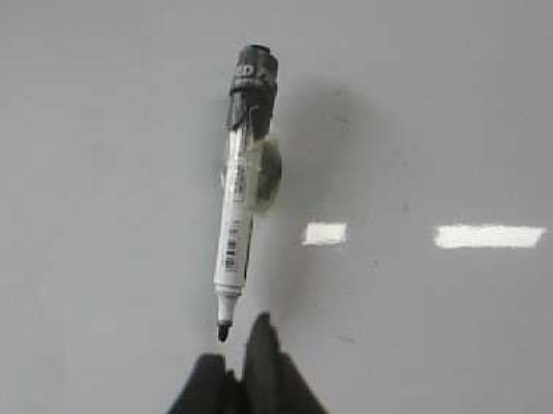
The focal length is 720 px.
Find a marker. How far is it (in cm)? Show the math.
Pixel: (242, 183)
Edges: (229, 329), (257, 45)
Apparent span = sqrt((257 - 229)^2 + (329 - 45)^2) = 285 px
Actual span ≈ 12.8 cm
Depth = focal length * actual span / apparent span = 720 * 12.8 / 285 = 32.3 cm
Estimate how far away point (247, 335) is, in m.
0.343
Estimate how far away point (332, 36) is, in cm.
35.7
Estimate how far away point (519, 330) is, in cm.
34.1
